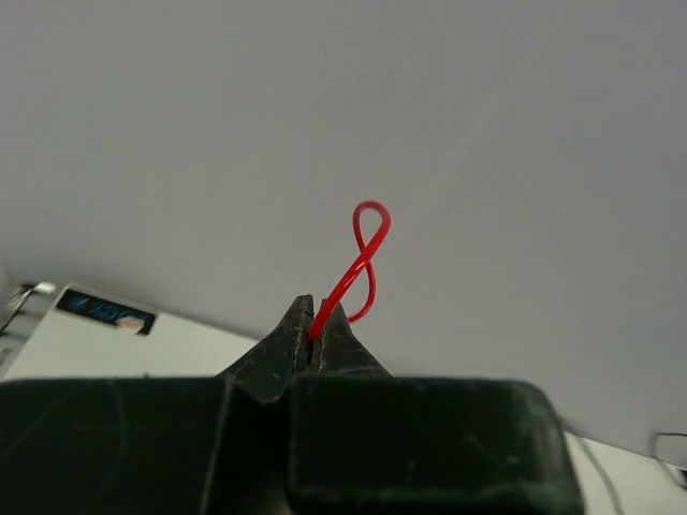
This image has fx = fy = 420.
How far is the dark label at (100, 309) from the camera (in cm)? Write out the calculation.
Real size ~ 10.8 cm
Edges: (62, 298), (151, 325)
Apparent size = sqrt((151 - 62)**2 + (325 - 298)**2) = 93 px
Distance = focal length * real size / apparent size = 420 * 10.8 / 93 = 48.8 cm
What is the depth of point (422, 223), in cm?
38.4
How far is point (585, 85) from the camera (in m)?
0.28
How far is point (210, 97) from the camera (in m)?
0.31
